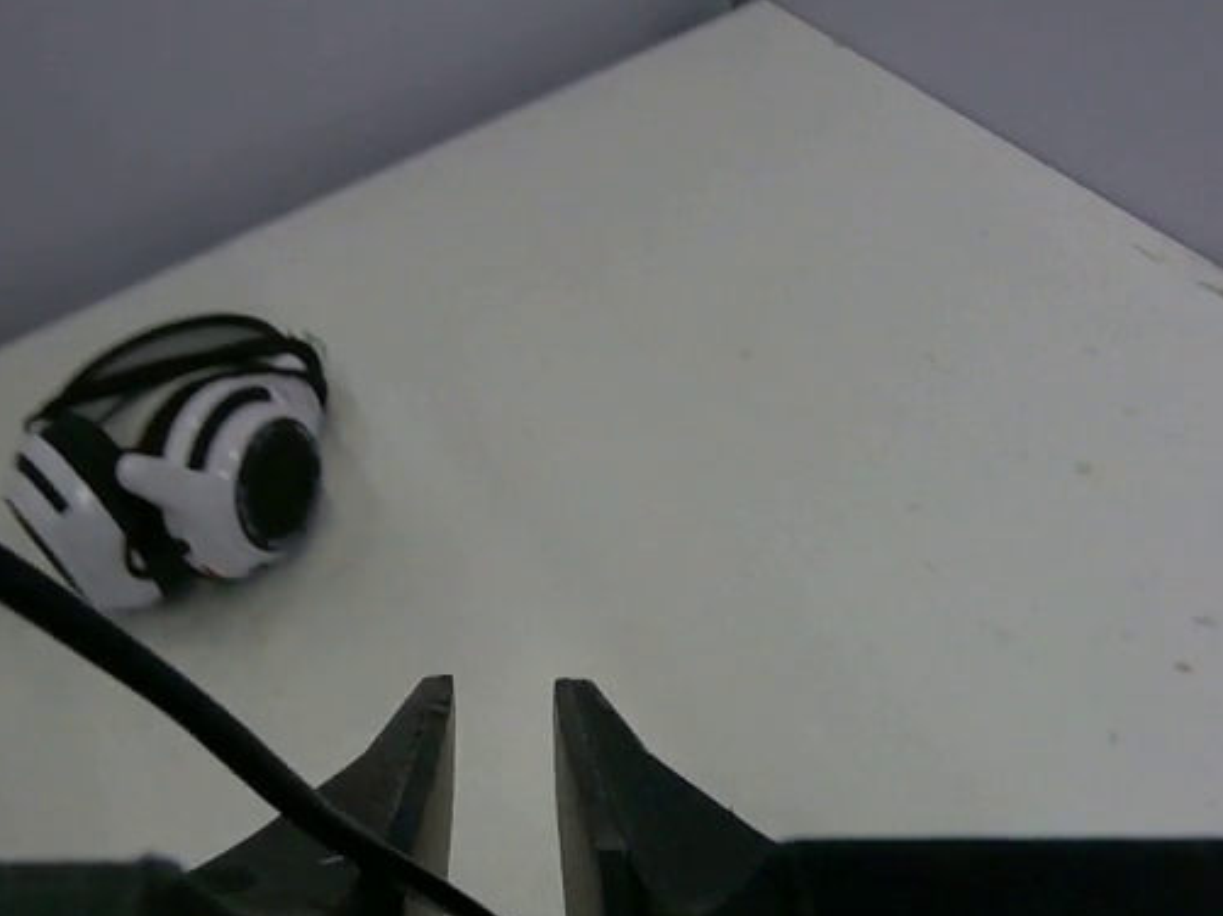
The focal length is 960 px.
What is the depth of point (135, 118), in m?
0.634
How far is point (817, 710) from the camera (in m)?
0.413
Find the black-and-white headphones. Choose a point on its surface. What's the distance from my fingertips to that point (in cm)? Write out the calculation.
Where the fingertips would meet: pixel (501, 696), depth ≈ 14.9 cm
Black-and-white headphones: pixel (213, 495), depth ≈ 43.3 cm
Forward = object depth − fingertip depth = 43.3 − 14.9 = 28.4 cm
Right of the fingertips ≈ -13.4 cm
Down from the fingertips ≈ -4.6 cm
Total distance = √(forward² + right² + down²) = √(28.4² + (-13.4)² + (-4.6)²) = 31.7 cm
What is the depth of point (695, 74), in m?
0.706
